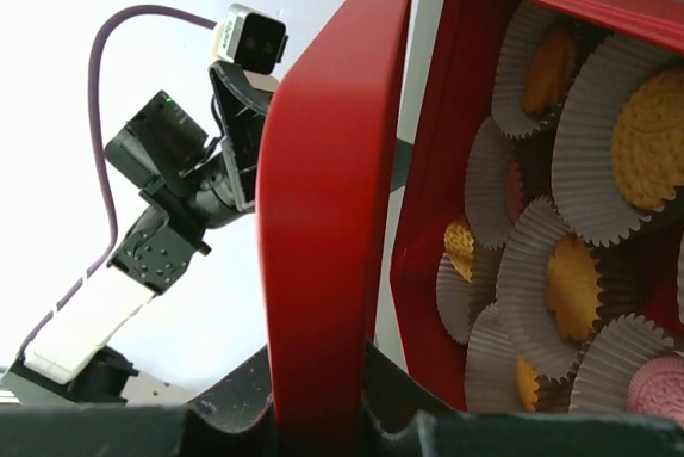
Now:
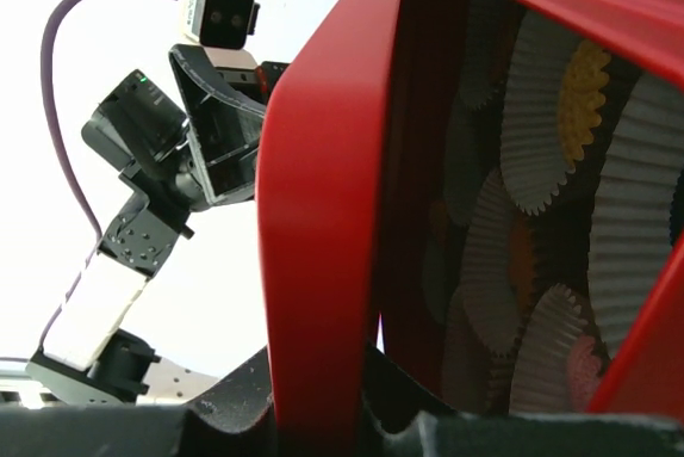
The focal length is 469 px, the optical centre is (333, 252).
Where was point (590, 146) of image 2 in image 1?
[682, 187]
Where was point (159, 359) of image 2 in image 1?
[137, 373]
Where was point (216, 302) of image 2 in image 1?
[191, 313]
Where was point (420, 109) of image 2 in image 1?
[446, 132]
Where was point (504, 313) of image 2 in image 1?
[547, 335]
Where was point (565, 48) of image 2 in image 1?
[624, 88]
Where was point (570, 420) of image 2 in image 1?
on the gripper
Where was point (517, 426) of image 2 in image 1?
on the gripper
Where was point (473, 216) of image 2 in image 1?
[509, 240]
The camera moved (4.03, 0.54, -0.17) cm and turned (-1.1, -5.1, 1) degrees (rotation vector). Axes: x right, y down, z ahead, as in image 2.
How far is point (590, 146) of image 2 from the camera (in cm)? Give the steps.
Same point in image 1: (682, 187)
Lens distortion: small
Corrected for the turn = (682, 187) rotated by (1.1, 5.1, -1) degrees = (752, 166)
Disparity in x = 752 - 590 = 162 px
Pixels from centre = 752 - 333 = 419 px
Depth = (focal length × move right - pixels from centre × move ahead) / disparity = (469 × 4.03 - 419 × (-0.17)) / 162 = (1890.07 - (-71.23)) / 162 = 1961.3 / 162 = 12.1 cm
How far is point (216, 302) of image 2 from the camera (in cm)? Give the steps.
Same point in image 1: (191, 313)
Lens distortion: small
Corrected for the turn = (191, 313) rotated by (1.1, 5.1, -1) degrees = (237, 305)
Disparity in x = 237 - 216 = 21 px
Pixels from centre = 237 - 333 = -96 px
Depth = (focal length × move right - pixels from centre × move ahead) / disparity = (469 × 4.03 - (-96) × (-0.17)) / 21 = (1890.07 - 16.32) / 21 = 1873.75 / 21 = 89.2 cm
